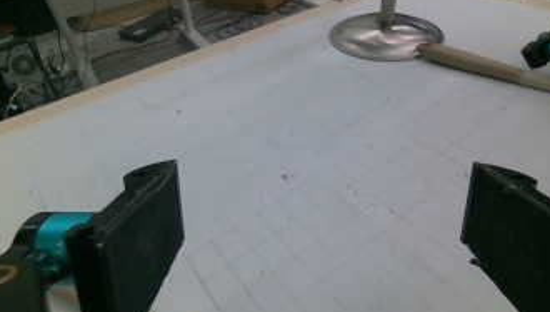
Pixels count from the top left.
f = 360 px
Measured from the camera, the farther of the spot at pixel (507, 191) and the spot at pixel (257, 271) is the spot at pixel (257, 271).
Of the spot at pixel (235, 207) and the spot at pixel (379, 27), the one in front from the camera's view is the spot at pixel (235, 207).
Between the spot at pixel (24, 109) and the spot at pixel (30, 161), the object deeper in the scene is the spot at pixel (24, 109).
The photo places the spot at pixel (37, 80) at a depth of 146.1 centimeters.
